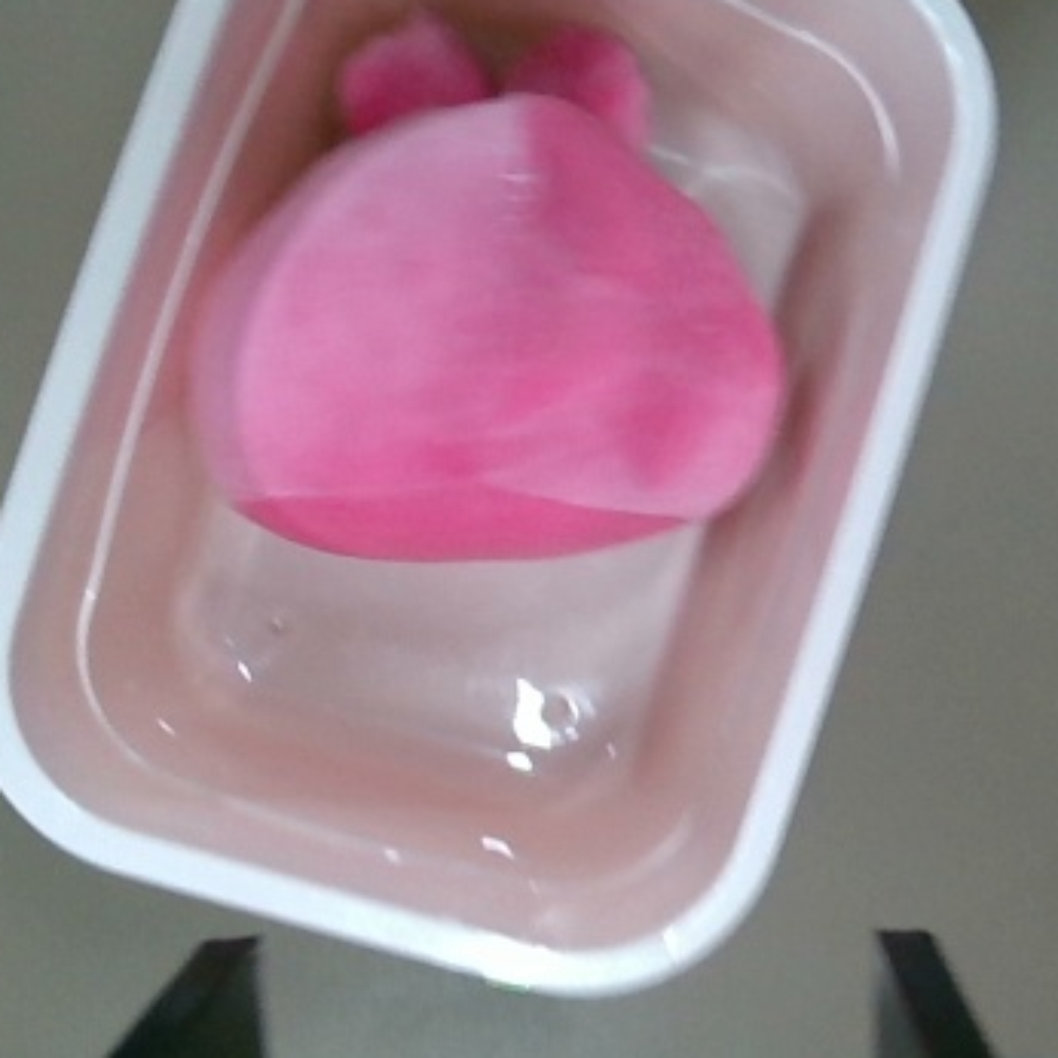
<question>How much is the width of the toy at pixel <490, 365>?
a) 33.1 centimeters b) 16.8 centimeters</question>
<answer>b) 16.8 centimeters</answer>
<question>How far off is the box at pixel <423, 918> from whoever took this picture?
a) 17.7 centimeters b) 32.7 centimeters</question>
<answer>b) 32.7 centimeters</answer>
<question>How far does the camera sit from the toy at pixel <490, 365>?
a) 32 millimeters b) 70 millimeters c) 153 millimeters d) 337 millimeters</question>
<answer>d) 337 millimeters</answer>
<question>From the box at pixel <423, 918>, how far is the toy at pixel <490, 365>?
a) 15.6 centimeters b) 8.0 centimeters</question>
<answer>a) 15.6 centimeters</answer>
